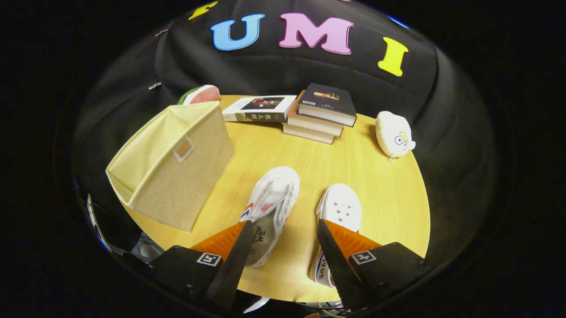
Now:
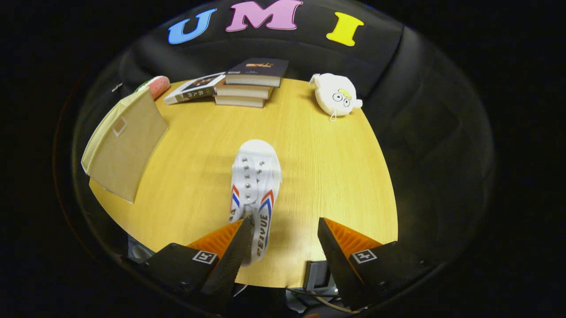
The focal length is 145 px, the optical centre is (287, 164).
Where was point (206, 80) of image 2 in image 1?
[268, 101]
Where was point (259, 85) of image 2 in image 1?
[334, 121]
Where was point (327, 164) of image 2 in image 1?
[389, 204]
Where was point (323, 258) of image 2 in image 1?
hidden
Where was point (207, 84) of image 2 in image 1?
[274, 108]
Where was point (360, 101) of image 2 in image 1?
[414, 143]
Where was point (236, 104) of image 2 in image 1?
[306, 135]
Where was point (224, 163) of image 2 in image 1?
[304, 200]
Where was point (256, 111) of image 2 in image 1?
[326, 148]
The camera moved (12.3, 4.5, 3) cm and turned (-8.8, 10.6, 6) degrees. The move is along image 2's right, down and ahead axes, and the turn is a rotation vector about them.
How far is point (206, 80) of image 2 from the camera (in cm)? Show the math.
Same point in image 1: (268, 101)
Lens distortion: too large to triangulate
Depth by eye ≈ 39.6 cm
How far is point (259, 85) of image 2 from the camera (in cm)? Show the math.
Same point in image 1: (334, 121)
Lens distortion: too large to triangulate
Depth by eye ≈ 34.7 cm
